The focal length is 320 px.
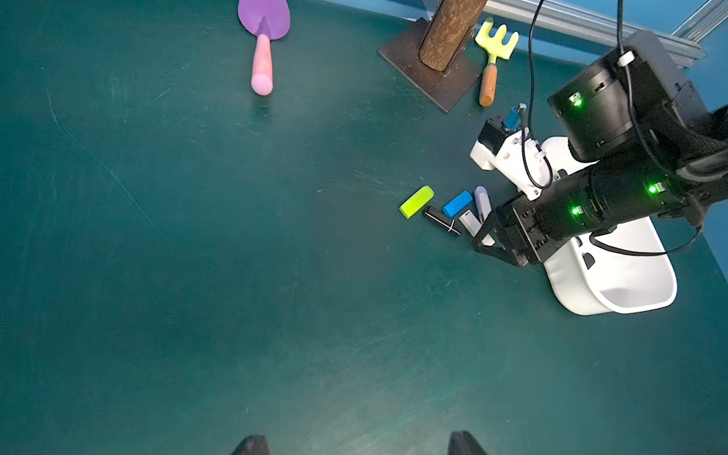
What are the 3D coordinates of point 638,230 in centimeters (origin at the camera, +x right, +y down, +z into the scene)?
(40.7, 0.5, 47.4)

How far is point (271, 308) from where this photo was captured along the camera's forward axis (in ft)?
1.046

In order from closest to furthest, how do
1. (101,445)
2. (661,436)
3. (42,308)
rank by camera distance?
(101,445) → (42,308) → (661,436)

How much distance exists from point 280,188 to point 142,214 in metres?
0.137

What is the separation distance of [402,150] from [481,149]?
12.3cm

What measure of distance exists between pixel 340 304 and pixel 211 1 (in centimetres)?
41.5

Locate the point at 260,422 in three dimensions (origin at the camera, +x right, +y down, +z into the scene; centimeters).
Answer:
(-9.3, 16.4, 28.1)

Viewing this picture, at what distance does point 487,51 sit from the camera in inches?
22.39

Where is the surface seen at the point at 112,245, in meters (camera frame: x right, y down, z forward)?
(-0.236, 0.016, 0.300)

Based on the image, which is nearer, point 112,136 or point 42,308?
point 42,308

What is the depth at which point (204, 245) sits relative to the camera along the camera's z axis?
1.061 ft

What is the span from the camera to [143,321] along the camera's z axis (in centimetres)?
28.5

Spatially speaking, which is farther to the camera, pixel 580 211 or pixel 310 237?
pixel 310 237

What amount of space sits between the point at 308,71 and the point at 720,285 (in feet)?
2.385

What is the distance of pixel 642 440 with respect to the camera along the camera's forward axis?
1.249 feet

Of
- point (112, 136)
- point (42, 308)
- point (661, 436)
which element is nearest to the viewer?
point (42, 308)

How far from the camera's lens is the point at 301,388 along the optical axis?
0.300m

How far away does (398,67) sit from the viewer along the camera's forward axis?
1.624ft

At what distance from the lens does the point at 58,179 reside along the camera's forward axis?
0.309 metres

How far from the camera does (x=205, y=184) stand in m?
0.347

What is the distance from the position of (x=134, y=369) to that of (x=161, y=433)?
55 millimetres

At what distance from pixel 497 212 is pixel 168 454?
37.3 cm

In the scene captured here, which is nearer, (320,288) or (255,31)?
(320,288)
